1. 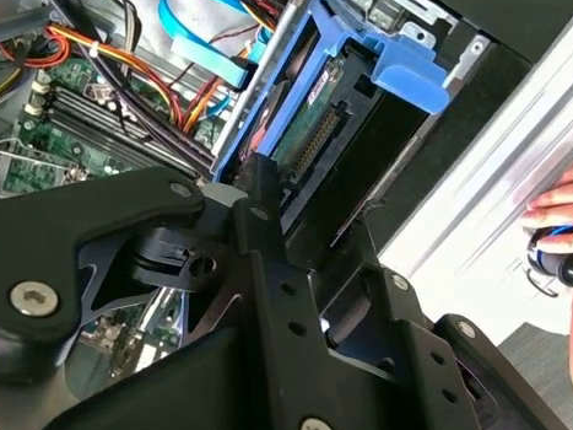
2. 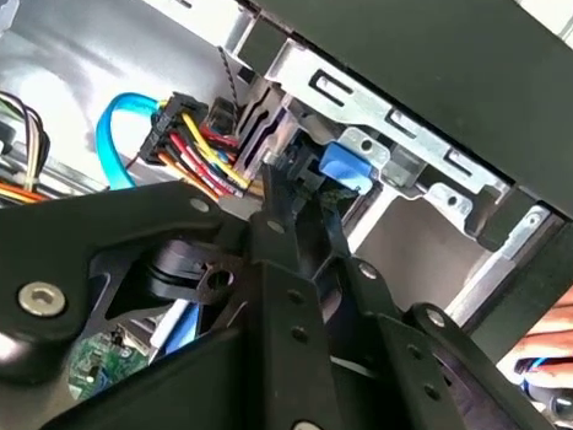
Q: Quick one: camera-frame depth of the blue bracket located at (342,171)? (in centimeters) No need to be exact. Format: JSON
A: {"answer_cm": 15}
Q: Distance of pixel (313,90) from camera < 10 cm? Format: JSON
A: {"answer": false}
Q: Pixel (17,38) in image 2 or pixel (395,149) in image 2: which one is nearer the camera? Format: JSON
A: {"answer": "pixel (395,149) in image 2"}
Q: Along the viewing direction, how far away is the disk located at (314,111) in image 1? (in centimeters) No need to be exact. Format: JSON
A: {"answer_cm": 14}
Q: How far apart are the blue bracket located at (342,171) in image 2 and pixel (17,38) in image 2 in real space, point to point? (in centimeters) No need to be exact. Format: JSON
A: {"answer_cm": 22}
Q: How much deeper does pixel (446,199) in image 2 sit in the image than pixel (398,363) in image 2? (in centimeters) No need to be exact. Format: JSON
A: {"answer_cm": 7}
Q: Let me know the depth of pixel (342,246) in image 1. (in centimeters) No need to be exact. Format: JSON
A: {"answer_cm": 14}
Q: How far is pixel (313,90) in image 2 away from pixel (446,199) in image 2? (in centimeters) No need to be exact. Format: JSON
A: {"answer_cm": 6}
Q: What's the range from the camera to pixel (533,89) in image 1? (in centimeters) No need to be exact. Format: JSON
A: {"answer_cm": 40}
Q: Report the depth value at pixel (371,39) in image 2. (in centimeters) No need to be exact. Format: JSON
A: {"answer_cm": 13}
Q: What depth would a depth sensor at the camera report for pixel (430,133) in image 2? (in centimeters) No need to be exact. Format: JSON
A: {"answer_cm": 14}
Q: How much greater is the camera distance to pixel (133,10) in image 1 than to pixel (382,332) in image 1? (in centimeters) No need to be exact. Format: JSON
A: {"answer_cm": 22}
